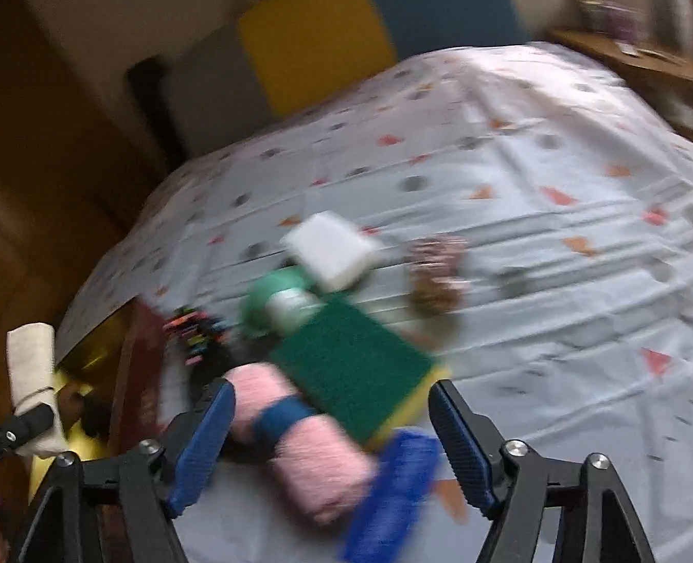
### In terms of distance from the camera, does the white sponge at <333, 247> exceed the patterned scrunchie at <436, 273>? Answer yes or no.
yes

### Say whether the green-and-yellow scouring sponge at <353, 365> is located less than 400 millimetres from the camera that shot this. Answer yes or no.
yes

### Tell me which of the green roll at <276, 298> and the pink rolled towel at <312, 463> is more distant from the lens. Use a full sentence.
Of the green roll at <276, 298> and the pink rolled towel at <312, 463>, the one farther from the camera is the green roll.

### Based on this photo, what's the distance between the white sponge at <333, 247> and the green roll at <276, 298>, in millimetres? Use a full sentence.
The straight-line distance between the white sponge at <333, 247> and the green roll at <276, 298> is 73 millimetres.

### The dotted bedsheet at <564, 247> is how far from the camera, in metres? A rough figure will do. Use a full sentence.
The dotted bedsheet at <564, 247> appears at a camera distance of 0.22 metres.

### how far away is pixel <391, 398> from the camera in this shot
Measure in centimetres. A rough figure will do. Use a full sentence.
Measured from the camera, pixel <391, 398> is 17 centimetres away.

